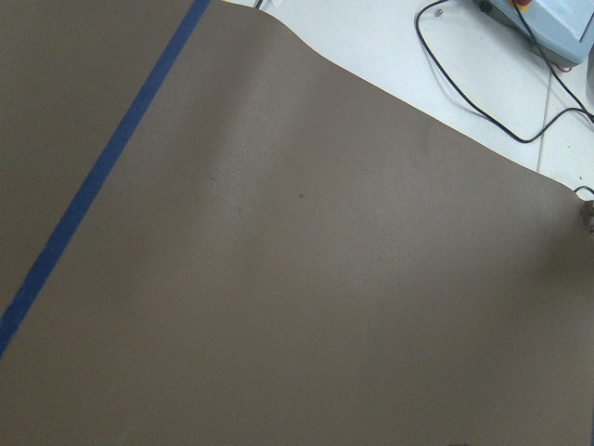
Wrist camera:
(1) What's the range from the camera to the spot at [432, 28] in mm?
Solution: 540 millimeters
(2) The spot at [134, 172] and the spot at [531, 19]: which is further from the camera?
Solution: The spot at [531, 19]
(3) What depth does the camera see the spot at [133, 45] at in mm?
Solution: 288 millimeters
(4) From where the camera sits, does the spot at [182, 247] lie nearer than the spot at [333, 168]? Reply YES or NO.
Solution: YES
